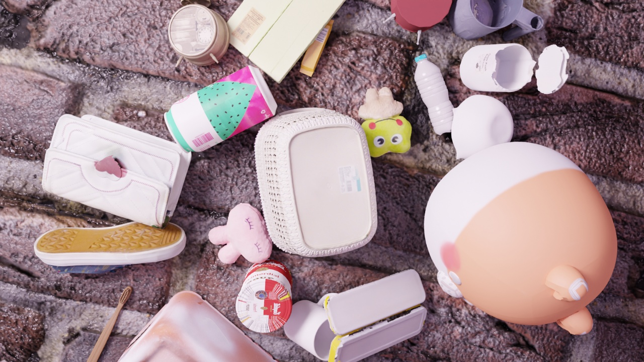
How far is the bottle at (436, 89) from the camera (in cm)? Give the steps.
Endpoints: (419, 55), (449, 133)
Actual size ≈ 14.1 cm
Size in pixels = sqrt((449 - 419)^2 + (133 - 55)^2) = 84 px
Focal length ≈ 460 px
Distance from the camera = focal length * actual size / size in pixels = 460 * 14.1 / 84 = 77.2 cm
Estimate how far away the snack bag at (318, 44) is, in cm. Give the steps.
Endpoints: (330, 19), (307, 75)
Actual size ≈ 10.2 cm
Size in pixels = sqrt((330 - 307)^2 + (75 - 19)^2) = 61 px
Distance from the camera = focal length * actual size / size in pixels = 460 * 10.2 / 61 = 76.9 cm
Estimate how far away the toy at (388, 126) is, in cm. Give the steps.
Endpoints: (384, 86), (384, 154)
Actual size ≈ 11.5 cm
Size in pixels = 154 - 86 = 68 px
Distance from the camera = focal length * actual size / size in pixels = 460 * 11.5 / 68 = 77.8 cm
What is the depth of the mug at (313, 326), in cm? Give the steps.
Endpoints: (326, 294), (326, 360)
Actual size ≈ 11.4 cm
Size in pixels = 360 - 294 = 66 px
Distance from the camera = focal length * actual size / size in pixels = 460 * 11.4 / 66 = 79.5 cm
